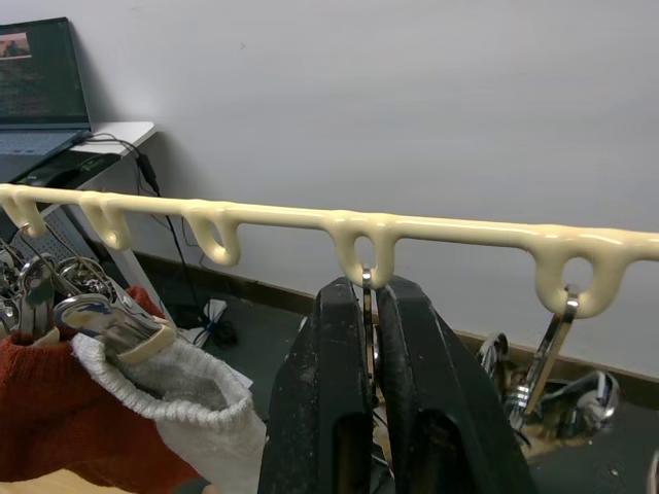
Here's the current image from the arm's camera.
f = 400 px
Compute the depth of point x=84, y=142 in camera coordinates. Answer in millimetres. 913 mm
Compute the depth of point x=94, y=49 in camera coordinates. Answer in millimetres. 910 mm
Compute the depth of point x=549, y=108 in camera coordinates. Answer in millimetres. 615 mm
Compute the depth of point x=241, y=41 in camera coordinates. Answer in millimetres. 759 mm
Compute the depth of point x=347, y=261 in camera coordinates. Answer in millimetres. 95 mm
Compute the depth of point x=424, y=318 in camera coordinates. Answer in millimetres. 76 mm
